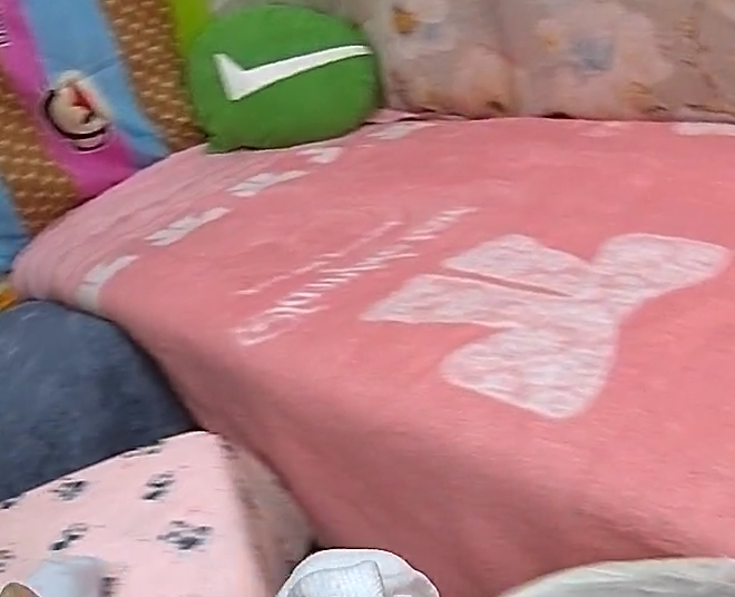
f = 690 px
How far is the point at (267, 465) from me, looking through this camera?

0.630 m

Which is closer to where the photo was taken from, the point at (251, 561) or the point at (500, 138)?

The point at (251, 561)

For the point at (62, 26) and the point at (631, 13), whose distance to the camera is larger?

The point at (62, 26)

Estimate depth: the point at (27, 228).

1.075 m

